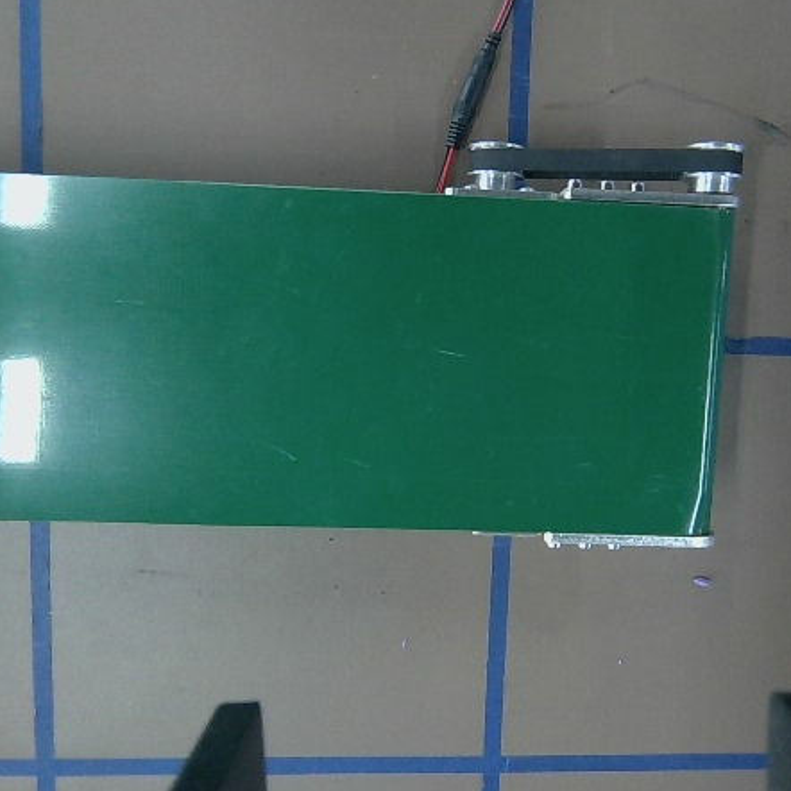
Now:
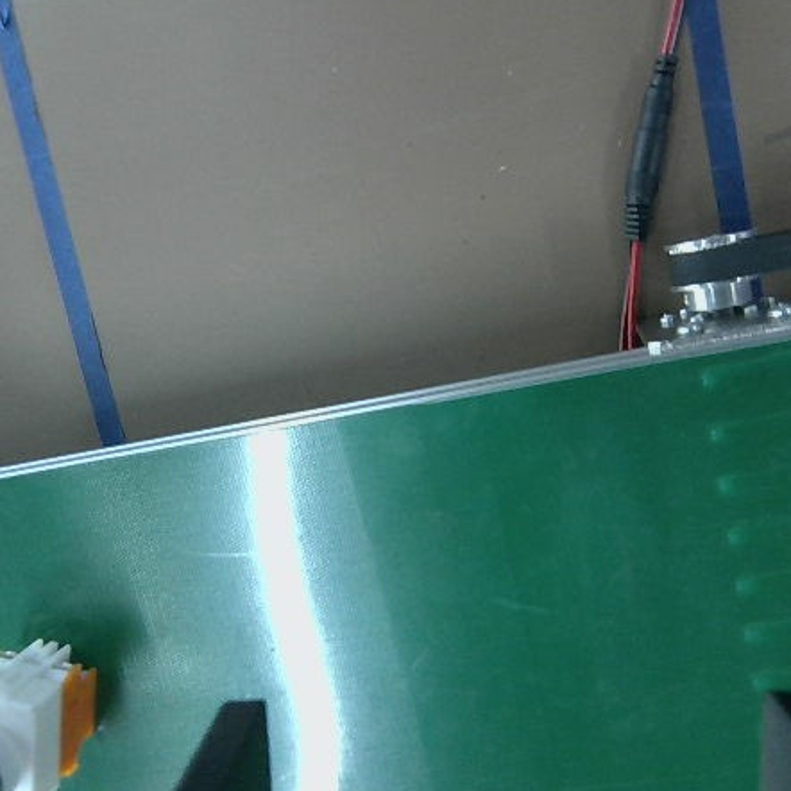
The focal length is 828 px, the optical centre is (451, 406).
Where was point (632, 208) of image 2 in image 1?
[454, 124]
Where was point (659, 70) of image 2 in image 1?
[488, 41]
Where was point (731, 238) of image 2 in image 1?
[511, 145]
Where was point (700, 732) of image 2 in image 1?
[429, 447]
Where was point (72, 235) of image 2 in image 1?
[41, 35]
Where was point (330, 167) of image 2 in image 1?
[255, 41]
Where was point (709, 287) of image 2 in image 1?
[491, 173]
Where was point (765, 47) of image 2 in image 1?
[555, 48]
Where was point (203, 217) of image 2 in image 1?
[150, 50]
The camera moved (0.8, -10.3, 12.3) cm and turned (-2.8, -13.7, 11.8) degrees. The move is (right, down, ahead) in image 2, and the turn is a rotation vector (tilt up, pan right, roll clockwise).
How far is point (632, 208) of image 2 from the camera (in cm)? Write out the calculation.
Same point in image 1: (454, 124)
Lens distortion: small
Without the rotation = (454, 124) rotated by (2.8, 13.7, -11.8) degrees = (591, 56)
Disparity in y = 56 − 208 = -152 px
Pixels from centre = 56 − 406 = -350 px
Depth = (focal length × move down − pixels from centre × move ahead) ÷ disparity = (828 × (-10.3) − (-350) × 12.3) ÷ (-152) = (-8528.4 − (-4305)) ÷ (-152) = -4223.4 ÷ (-152) = 27.8 cm
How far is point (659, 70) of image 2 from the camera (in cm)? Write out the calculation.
Same point in image 1: (488, 41)
Lens distortion: small
Without the rotation = (488, 41) rotated by (2.8, 13.7, -11.8) degrees = (609, -41)
Disparity in y = -41 − 70 = -111 px
Pixels from centre = -41 − 406 = -447 px
Depth = (focal length × move down − pixels from centre × move ahead) ÷ disparity = (828 × (-10.3) − (-447) × 12.3) ÷ (-111) = (-8528.4 − (-5498.1)) ÷ (-111) = -3030.3 ÷ (-111) = 27.3 cm
